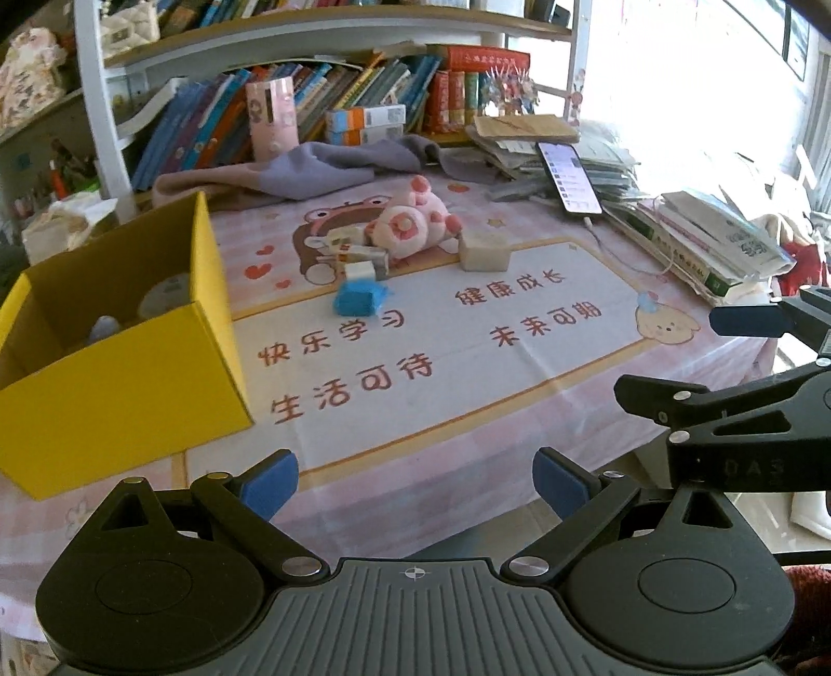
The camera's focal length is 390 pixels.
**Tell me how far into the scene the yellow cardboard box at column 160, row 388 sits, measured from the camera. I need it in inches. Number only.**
8.1

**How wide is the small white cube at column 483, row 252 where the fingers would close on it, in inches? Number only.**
2.3

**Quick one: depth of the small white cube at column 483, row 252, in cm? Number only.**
40.2

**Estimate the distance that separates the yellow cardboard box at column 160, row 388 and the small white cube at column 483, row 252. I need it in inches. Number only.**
13.1

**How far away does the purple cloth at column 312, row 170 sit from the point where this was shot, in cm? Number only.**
53.7

